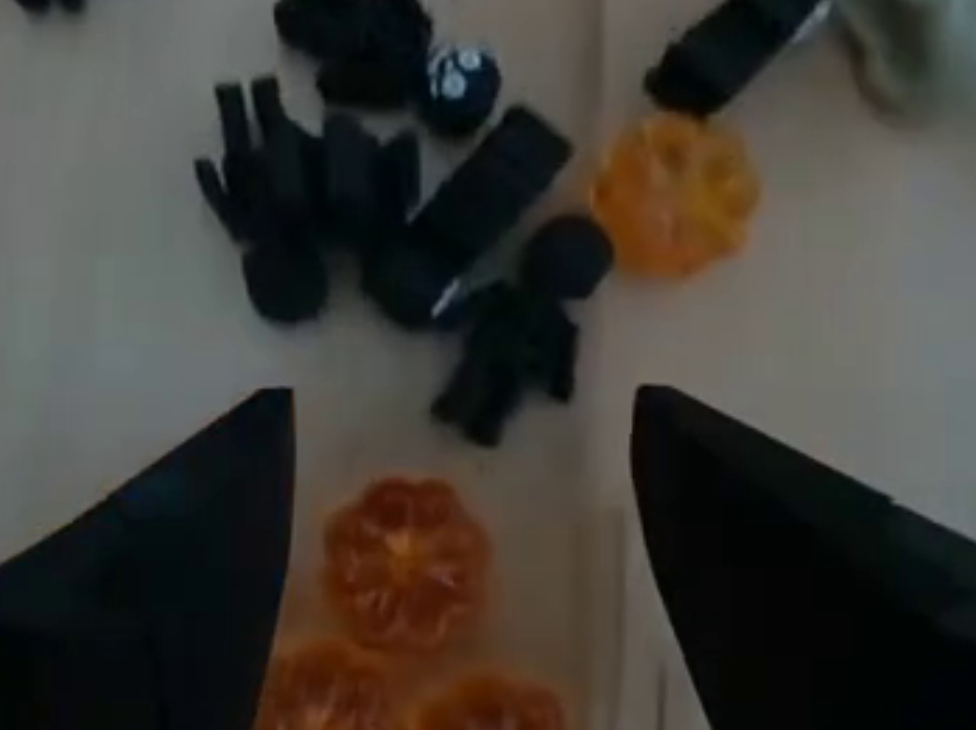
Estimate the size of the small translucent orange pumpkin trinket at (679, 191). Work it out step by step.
Physical size ~ 2.2 cm
Opposite edges: (605, 227), (749, 159)
Apparent size = sqrt((749 - 605)**2 + (227 - 159)**2) = 159 px
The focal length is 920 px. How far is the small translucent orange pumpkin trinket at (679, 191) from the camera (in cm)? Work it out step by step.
Depth = focal length * physical size / apparent size = 920 * 2.2 / 159 = 12.7 cm
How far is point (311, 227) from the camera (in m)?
0.13
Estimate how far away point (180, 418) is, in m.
0.13
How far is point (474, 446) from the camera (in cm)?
13.1
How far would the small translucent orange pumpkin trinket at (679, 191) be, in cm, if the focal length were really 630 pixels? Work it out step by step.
Depth = focal length * physical size / apparent size = 630 * 2.2 / 159 = 8.7 cm
